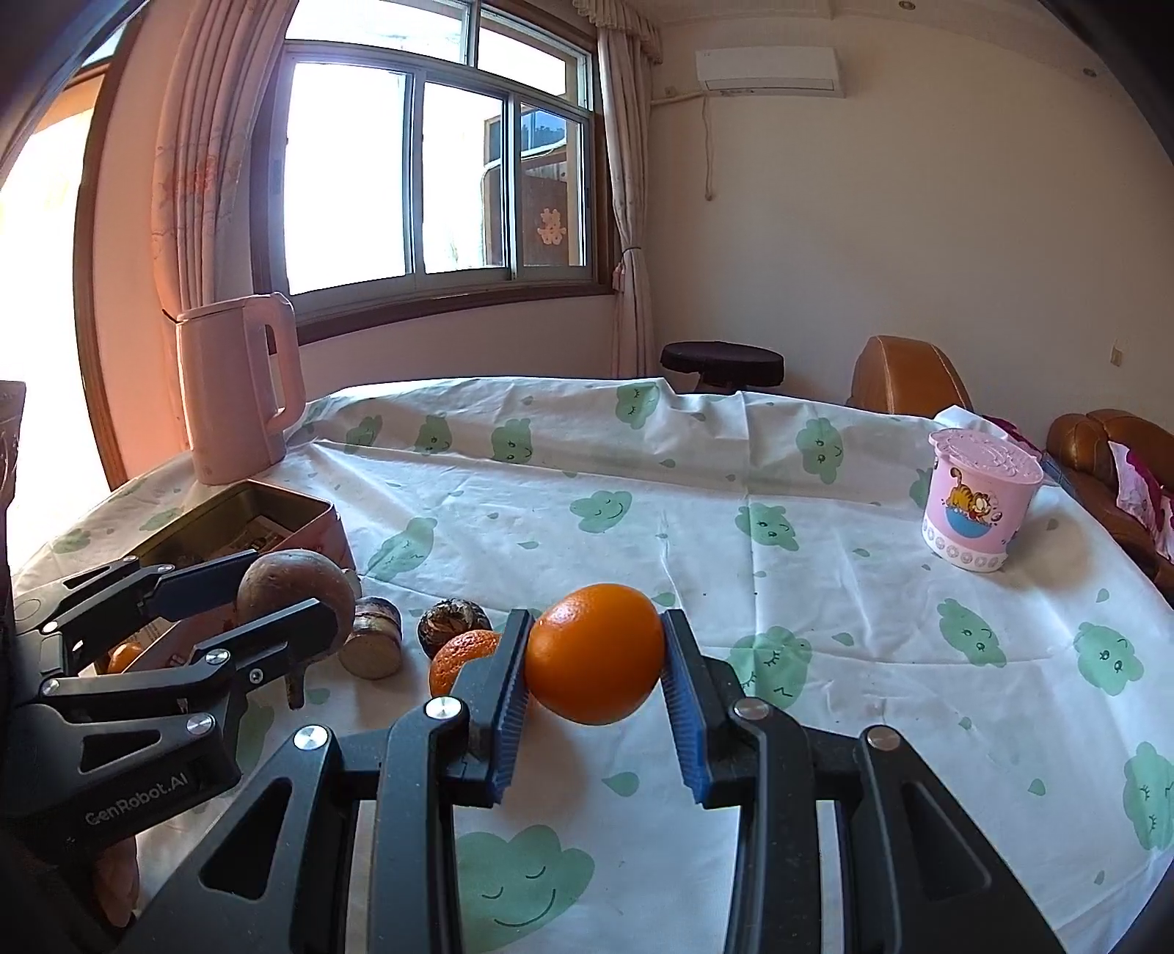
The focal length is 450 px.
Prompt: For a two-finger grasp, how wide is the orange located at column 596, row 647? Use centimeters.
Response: I'd say 3.2 cm.

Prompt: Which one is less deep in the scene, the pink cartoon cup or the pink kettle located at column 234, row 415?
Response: It's the pink cartoon cup.

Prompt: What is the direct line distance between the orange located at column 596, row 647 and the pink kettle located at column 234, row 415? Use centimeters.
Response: I'd say 52.5 cm.

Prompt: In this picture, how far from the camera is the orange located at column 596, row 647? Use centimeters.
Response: About 9.6 cm from the camera.

